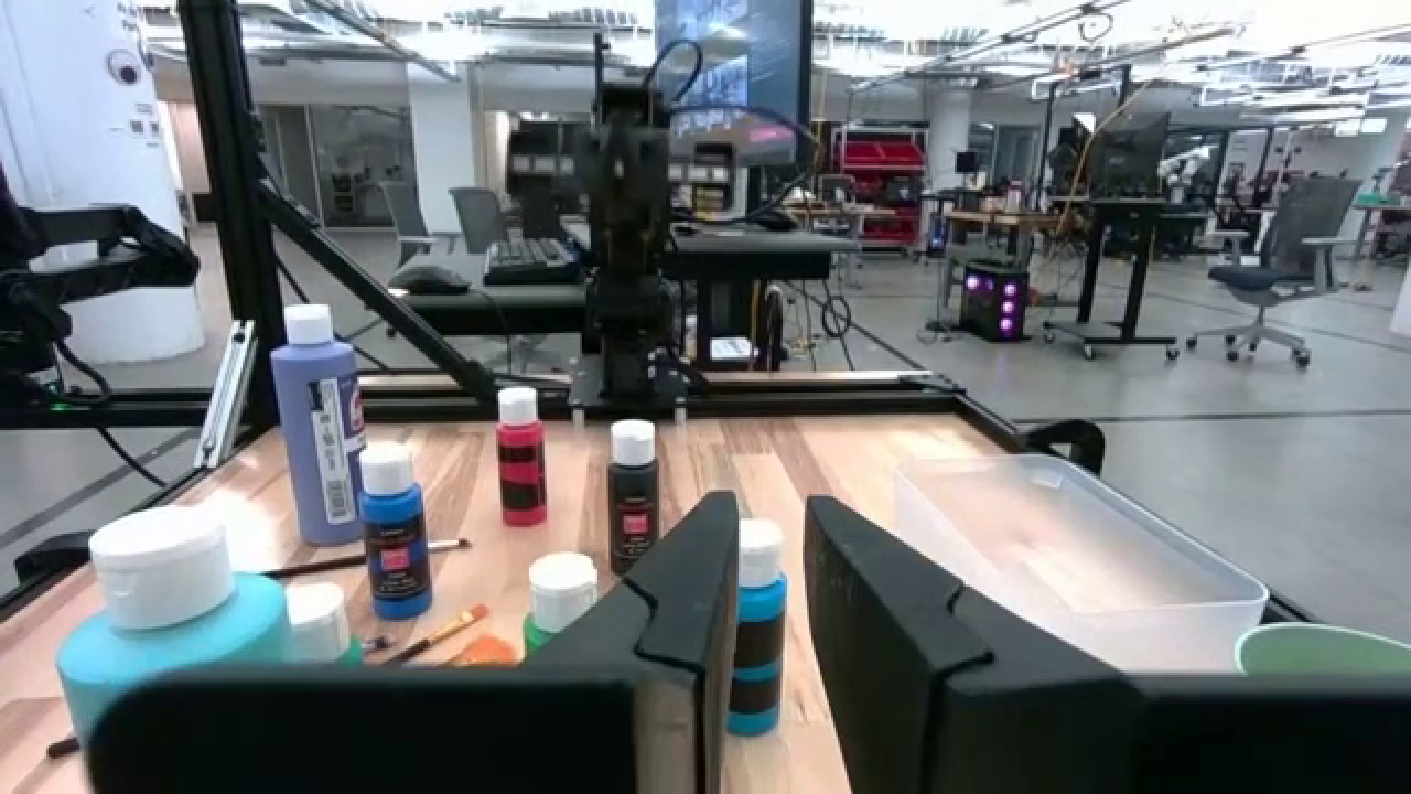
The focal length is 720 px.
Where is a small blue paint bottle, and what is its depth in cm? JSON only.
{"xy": [757, 684], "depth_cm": 33.0}
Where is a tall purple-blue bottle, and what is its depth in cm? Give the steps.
Pixel: (316, 362)
Endpoints: (306, 306), (340, 544)
Size in the image = sqrt((340 - 306)**2 + (544 - 306)**2) = 240 px
Actual size ~ 16.9 cm
Distance = focal length * actual size / size in the image = 720 * 16.9 / 240 = 50.7 cm
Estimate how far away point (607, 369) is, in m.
0.77
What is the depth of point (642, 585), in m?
0.07
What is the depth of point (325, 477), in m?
0.49
